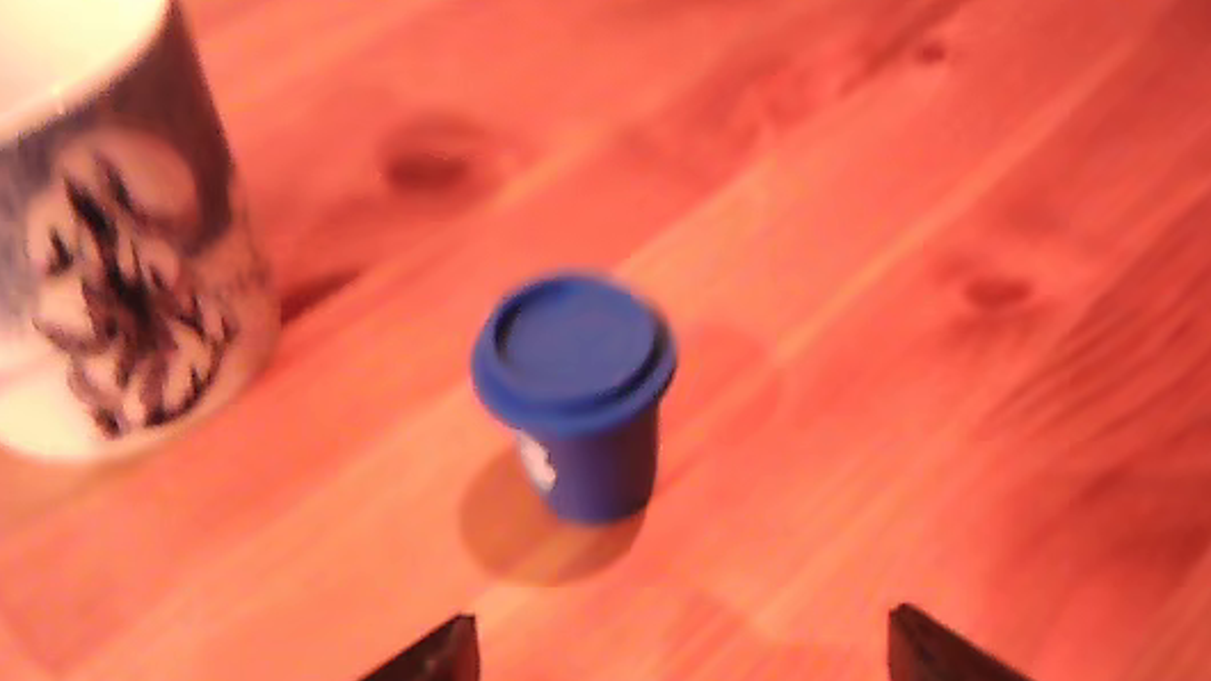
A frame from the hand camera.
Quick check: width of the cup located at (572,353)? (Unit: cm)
3.1 cm

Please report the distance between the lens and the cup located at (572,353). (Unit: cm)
17.6 cm

